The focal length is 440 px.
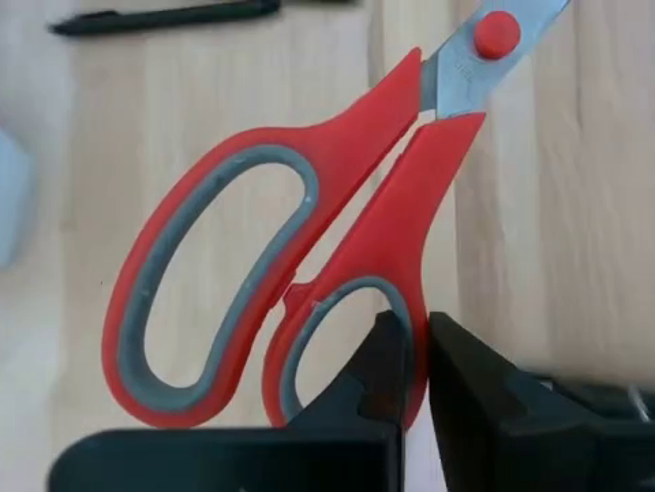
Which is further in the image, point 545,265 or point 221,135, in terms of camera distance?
point 221,135

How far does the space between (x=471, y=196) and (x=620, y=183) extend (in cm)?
7.8

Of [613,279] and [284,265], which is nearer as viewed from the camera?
[284,265]

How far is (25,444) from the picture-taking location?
0.27 m

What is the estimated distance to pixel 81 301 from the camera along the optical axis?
0.27 metres

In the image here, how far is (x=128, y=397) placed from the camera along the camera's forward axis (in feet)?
0.30

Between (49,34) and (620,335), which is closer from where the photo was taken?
(620,335)

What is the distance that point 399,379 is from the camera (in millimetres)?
71

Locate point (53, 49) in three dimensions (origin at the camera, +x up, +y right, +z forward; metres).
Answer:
(0.121, -0.168, 0.287)

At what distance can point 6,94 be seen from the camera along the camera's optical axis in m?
0.29

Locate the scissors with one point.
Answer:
[296, 260]

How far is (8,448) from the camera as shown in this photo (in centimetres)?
26.9

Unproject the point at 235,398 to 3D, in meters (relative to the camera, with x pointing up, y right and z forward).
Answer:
(-0.084, -0.050, 0.248)

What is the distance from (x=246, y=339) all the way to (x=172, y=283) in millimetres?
180

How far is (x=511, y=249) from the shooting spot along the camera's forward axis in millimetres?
227

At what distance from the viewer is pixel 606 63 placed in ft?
0.74

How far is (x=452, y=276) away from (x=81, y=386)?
0.22 metres
